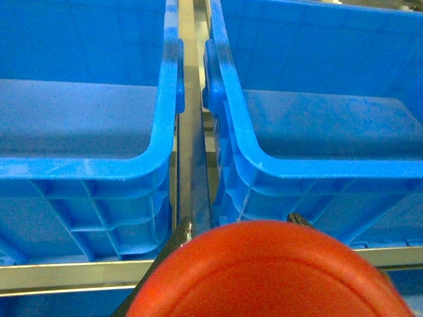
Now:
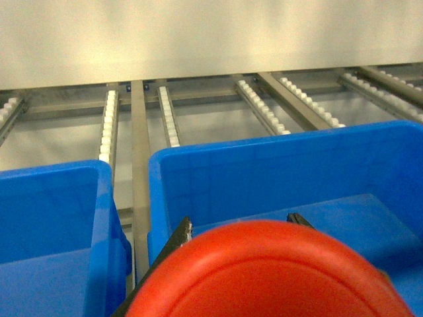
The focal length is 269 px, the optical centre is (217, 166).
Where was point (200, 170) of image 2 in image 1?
[250, 21]
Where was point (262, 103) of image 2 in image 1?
hidden
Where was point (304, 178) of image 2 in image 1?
[340, 61]
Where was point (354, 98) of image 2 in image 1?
hidden
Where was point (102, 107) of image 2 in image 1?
out of view
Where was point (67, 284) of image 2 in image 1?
[120, 106]
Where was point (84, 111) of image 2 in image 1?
out of view
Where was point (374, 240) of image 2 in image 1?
[390, 131]
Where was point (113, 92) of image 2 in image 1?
out of view
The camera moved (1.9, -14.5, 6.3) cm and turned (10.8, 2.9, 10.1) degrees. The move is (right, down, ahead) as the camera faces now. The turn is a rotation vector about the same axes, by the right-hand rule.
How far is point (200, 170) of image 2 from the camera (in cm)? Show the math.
Match in image 1: (250, 21)
Lens distortion: small
Without the rotation = (250, 21) rotated by (-10.8, -2.9, -10.1) degrees = (215, 79)
Shift in y = 79 - 170 = -91 px
Pixels from centre = 79 - 166 = -87 px
Depth = (focal length * move down - pixels from centre * move ahead) / shift = (269 * (-14.5) - (-87) * 6.3) / (-91) = (-3900.5 - (-548.1)) / (-91) = -3352.4 / (-91) = 36.8 cm
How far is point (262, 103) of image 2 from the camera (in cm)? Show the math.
Match in image 1: hidden, so can't triangulate
Estimated depth ≈ 84.1 cm
